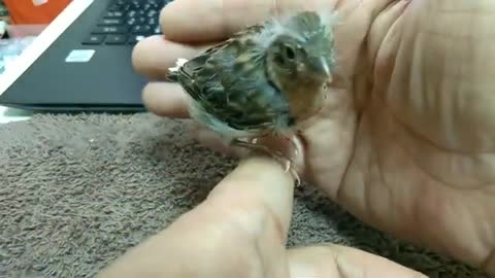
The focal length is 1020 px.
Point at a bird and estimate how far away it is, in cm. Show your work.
Pixel: (261, 80)
Edges: (191, 117), (333, 41)
Apparent size = √((333 − 191)² + (117 − 41)²) = 161 px
True size ≈ 6.0 cm
Depth = focal length × true size / apparent size = 1020 × 6.0 / 161 = 38.0 cm
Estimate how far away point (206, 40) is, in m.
0.433
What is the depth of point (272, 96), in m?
0.377
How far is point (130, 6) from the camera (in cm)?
54.7
